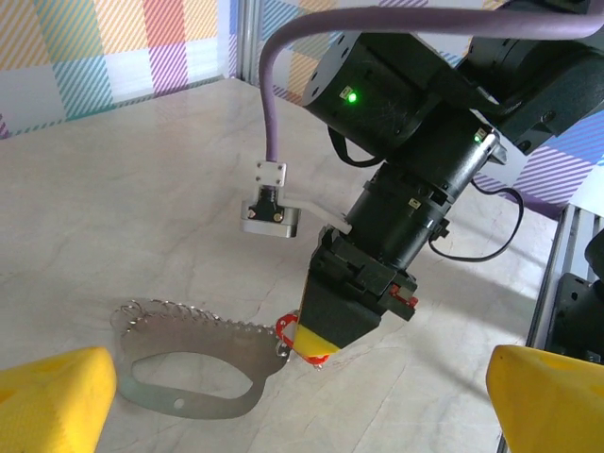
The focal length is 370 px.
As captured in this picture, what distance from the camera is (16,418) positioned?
0.064m

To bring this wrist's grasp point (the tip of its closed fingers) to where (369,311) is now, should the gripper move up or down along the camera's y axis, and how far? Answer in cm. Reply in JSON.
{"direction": "down", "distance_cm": 2.2}

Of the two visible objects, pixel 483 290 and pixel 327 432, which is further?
pixel 483 290

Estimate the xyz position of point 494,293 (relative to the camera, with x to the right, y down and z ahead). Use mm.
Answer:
(237, 78, 440)

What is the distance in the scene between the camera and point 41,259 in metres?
0.378

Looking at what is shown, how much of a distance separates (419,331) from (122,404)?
0.919ft

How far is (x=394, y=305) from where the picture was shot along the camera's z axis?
0.231 m

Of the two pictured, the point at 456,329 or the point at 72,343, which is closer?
the point at 72,343

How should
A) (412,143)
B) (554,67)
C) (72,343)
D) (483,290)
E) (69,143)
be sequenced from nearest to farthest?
(554,67), (412,143), (72,343), (483,290), (69,143)

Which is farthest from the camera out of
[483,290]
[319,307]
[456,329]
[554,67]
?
[483,290]

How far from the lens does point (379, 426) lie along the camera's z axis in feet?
0.988

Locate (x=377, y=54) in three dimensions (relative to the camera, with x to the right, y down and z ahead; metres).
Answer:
(0.043, -0.092, 0.196)

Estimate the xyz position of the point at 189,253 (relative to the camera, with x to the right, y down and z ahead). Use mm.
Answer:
(-120, 29, 415)

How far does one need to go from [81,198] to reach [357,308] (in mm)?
383

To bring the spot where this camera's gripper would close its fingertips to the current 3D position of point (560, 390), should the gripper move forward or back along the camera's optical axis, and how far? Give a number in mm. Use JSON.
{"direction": "back", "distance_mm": 23}

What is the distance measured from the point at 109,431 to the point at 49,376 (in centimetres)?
24.2

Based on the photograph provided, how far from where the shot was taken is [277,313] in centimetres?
37.2

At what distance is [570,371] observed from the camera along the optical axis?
0.246 ft

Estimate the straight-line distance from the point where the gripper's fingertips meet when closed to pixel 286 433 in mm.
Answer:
231

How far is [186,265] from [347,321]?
214 millimetres

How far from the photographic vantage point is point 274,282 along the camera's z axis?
40.1cm

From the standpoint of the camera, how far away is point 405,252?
24.0cm

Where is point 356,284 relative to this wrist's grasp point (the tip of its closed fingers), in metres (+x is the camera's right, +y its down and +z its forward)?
(0.039, 0.003, 0.156)

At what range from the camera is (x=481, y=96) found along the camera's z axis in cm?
20.2

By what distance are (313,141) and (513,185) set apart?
0.374 metres

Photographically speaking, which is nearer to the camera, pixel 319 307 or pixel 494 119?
pixel 494 119

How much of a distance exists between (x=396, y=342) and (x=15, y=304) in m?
0.360
